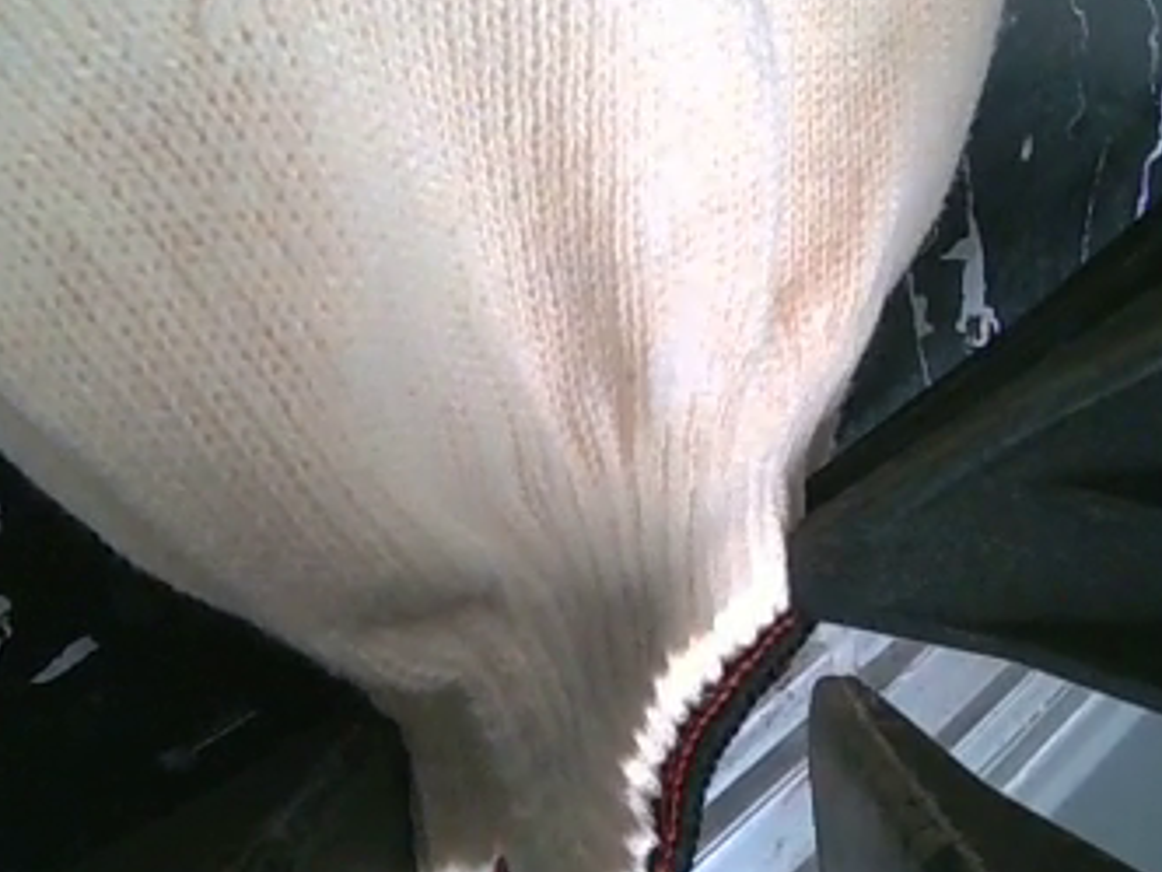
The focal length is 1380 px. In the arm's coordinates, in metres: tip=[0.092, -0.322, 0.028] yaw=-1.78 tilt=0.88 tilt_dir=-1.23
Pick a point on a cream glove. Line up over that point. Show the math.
Cream glove: pixel (379, 117)
Spot straight below the gripper: (614, 702)
Error right in the picture ≈ -0.025 m
Error up in the picture ≈ 0.065 m
Picture right, in the arm's axes = (cos(yaw), sin(yaw)) = (cos(-1.78), sin(-1.78)) = (-0.208, -0.978)
Picture up, in the arm's axes = (-sin(yaw), cos(yaw)) = (0.978, -0.208)
Move = error right · picture right + error up · picture up = -0.025 · (-0.208, -0.978) + 0.065 · (0.978, -0.208) = (0.069, 0.011) m
New position = tip + move = (0.092, -0.322) + (0.069, 0.011) = (0.161, -0.311) m
Length of the move = √(0.069² + 0.011²) = 0.070 m
Already lined up (within 0.02 m)? 0.070 ≥ 0.02, so no
